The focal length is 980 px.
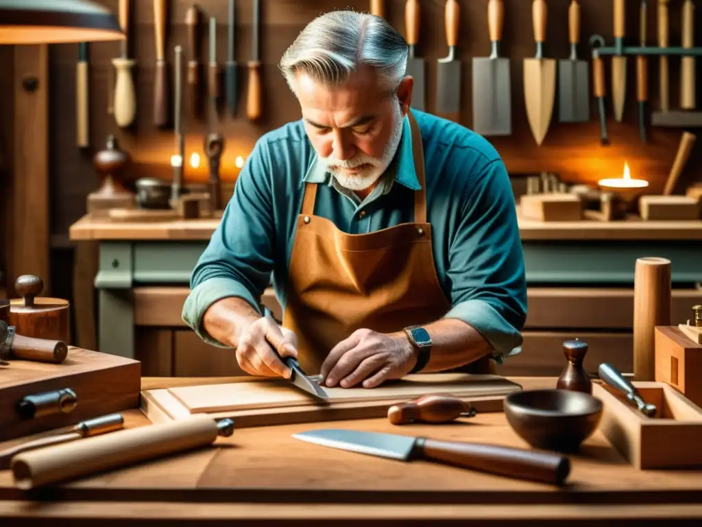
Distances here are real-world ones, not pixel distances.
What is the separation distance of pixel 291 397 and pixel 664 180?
3.19m

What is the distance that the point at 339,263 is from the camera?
259cm

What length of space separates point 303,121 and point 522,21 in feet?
7.79

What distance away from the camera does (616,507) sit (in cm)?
142

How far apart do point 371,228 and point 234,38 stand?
2263mm

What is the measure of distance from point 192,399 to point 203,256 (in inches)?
27.9

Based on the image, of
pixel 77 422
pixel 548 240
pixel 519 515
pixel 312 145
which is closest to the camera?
pixel 519 515

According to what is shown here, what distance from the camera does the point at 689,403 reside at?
165cm

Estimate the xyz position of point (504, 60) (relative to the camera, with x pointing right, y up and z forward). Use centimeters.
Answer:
(69, 92, 444)

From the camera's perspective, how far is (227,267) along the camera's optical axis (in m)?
2.50

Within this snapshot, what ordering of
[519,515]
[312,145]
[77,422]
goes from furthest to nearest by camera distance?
[312,145]
[77,422]
[519,515]

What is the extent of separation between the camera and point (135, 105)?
4586 millimetres

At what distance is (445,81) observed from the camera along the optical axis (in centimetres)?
449

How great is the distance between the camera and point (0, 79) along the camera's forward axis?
452 centimetres

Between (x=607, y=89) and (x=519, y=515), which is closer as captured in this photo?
(x=519, y=515)

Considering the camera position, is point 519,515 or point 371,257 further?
point 371,257

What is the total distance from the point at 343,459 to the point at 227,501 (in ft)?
0.73

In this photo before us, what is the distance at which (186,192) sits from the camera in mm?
4586

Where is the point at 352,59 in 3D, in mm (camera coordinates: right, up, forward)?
(4, 465, 2236)

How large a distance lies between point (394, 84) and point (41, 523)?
135 cm

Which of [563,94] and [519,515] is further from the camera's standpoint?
[563,94]

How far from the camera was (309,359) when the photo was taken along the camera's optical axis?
268 cm

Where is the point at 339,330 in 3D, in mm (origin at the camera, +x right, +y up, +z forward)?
(-32, -180, 2639)
